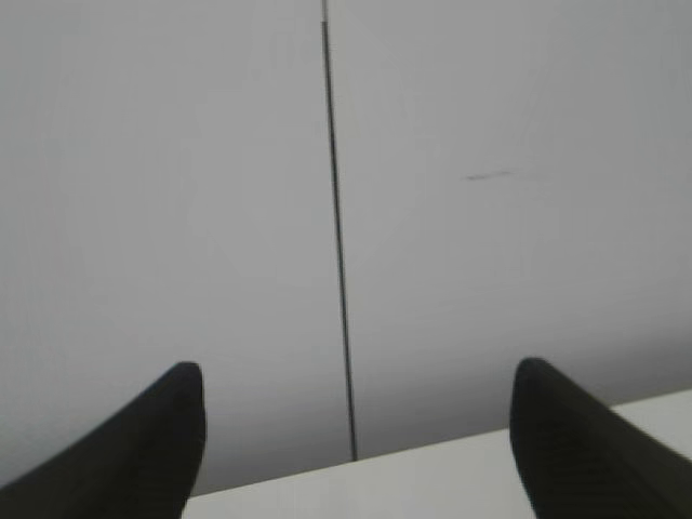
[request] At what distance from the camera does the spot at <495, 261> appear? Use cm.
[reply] Approximately 55.2 centimeters.
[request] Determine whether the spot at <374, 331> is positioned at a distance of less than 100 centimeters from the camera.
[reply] yes
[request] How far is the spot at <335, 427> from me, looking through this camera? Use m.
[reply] Somewhere near 0.565 meters.
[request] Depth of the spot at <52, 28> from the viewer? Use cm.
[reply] It's 39.0 centimeters away.
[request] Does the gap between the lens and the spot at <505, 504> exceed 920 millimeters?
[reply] no
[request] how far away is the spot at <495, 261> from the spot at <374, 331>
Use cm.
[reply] That's roughly 14.6 centimeters.
